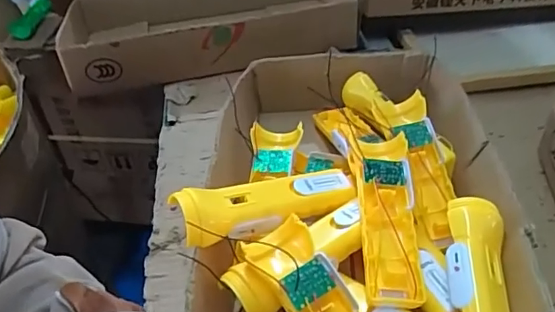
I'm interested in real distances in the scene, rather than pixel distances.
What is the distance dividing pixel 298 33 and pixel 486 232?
41.2 cm

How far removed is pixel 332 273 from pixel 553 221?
256 millimetres

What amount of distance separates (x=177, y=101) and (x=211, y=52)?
0.271ft

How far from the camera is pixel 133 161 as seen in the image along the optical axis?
1.16 m

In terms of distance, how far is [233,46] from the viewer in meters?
0.70

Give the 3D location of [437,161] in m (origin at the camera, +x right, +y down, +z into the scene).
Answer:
(0.151, 0.005, 0.490)

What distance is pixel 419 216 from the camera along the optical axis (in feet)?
1.54

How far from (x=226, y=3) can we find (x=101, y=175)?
1.800 ft

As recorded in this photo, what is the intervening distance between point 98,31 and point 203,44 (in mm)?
267

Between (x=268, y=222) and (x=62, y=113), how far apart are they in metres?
0.81

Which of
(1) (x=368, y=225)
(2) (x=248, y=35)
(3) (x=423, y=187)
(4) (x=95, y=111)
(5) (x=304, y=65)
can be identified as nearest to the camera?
(1) (x=368, y=225)

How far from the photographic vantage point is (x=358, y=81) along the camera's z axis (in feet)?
1.94

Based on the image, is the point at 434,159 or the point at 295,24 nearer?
the point at 434,159

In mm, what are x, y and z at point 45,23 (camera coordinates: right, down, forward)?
(-456, -260, 1021)

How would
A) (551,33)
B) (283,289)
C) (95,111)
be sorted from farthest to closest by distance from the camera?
(95,111), (551,33), (283,289)

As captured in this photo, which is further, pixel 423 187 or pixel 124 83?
pixel 124 83

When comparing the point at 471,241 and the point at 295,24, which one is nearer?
the point at 471,241

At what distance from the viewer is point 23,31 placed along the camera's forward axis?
101.4 cm

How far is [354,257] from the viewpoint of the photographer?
0.42 meters

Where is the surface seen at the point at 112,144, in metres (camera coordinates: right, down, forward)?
(-0.362, -0.024, 1.139)

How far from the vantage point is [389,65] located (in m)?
0.60

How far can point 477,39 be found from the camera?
840 mm

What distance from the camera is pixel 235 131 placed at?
0.54 meters
